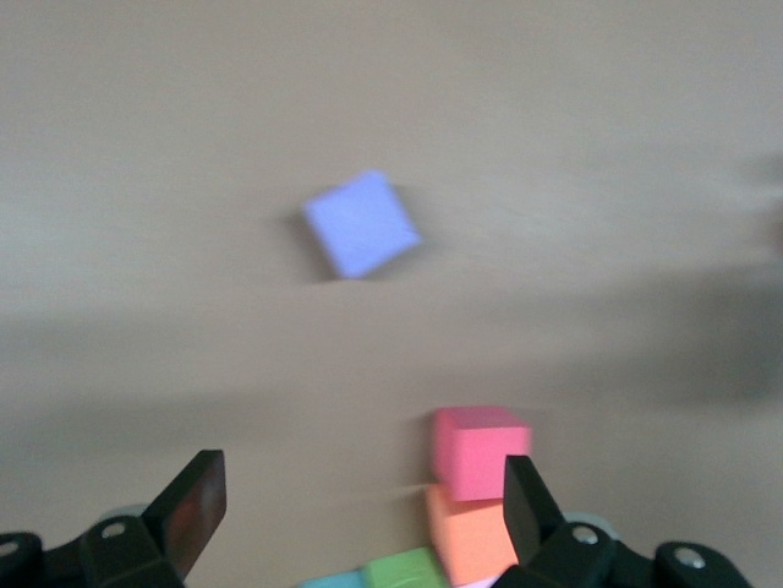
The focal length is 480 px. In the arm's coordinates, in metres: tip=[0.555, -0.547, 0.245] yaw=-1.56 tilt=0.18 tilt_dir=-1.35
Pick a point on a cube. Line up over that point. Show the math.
Cube: at (360, 223)
Where the gripper would land: (332, 356)
Offset right in the image: about 0.021 m
Offset up in the image: about 0.110 m
Image right, in the arm's axes = (cos(yaw), sin(yaw)) = (cos(-1.56), sin(-1.56)) = (0.011, -1.000)
Image up, in the arm's axes = (-sin(yaw), cos(yaw)) = (1.000, 0.011)
Move = offset right * image right + offset up * image up = 0.021 * (0.011, -1.000) + 0.110 * (1.000, 0.011) = (0.110, -0.020) m
New position = tip + move = (0.555, -0.547) + (0.110, -0.020) = (0.665, -0.567) m
Length of the move = sqrt(0.110^2 + (-0.020)^2) = 0.112 m
Already lined up (within 0.02 m)? 0.112 >= 0.02, so no
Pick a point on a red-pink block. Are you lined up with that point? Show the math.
Red-pink block: at (474, 437)
Where the gripper would land: (332, 356)
Offset right in the image: about 0.109 m
Offset up in the image: about -0.062 m
Image right, in the arm's axes = (cos(yaw), sin(yaw)) = (cos(-1.56), sin(-1.56)) = (0.011, -1.000)
Image up, in the arm's axes = (-sin(yaw), cos(yaw)) = (1.000, 0.011)
Move = offset right * image right + offset up * image up = 0.109 * (0.011, -1.000) + (-0.062) * (1.000, 0.011) = (-0.061, -0.110) m
New position = tip + move = (0.555, -0.547) + (-0.061, -0.110) = (0.494, -0.657) m
Length of the move = sqrt((-0.061)^2 + (-0.110)^2) = 0.126 m
Lined up (within 0.02 m)? 0.126 >= 0.02, so no
